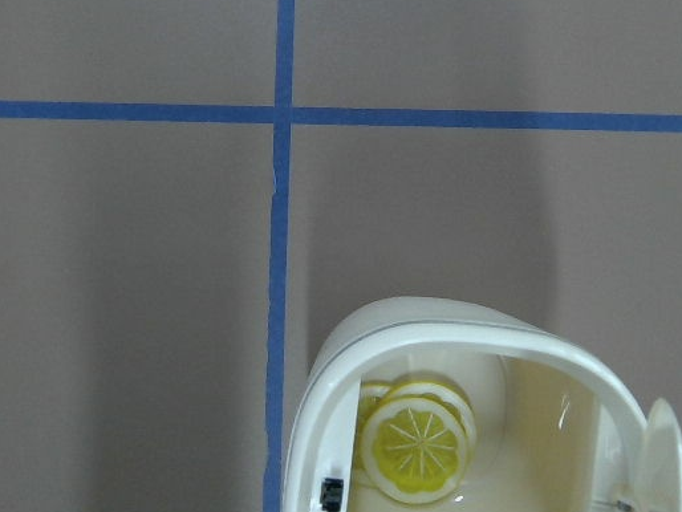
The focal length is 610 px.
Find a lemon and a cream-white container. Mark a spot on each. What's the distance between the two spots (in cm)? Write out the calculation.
Lemon: pixel (417, 442), depth ≈ 33.4 cm
Cream-white container: pixel (337, 399), depth ≈ 22.1 cm
Offset in the image plane ≈ 7.2 cm
Depth offset = 33.4 - 22.1 = 11.3 cm
Total distance = √(offset in the image plane² + depth offset²) = √(7.2² + 11.3²) = 13.4 cm
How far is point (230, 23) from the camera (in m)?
0.358
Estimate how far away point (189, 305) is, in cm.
35.6
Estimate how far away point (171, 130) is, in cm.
35.8
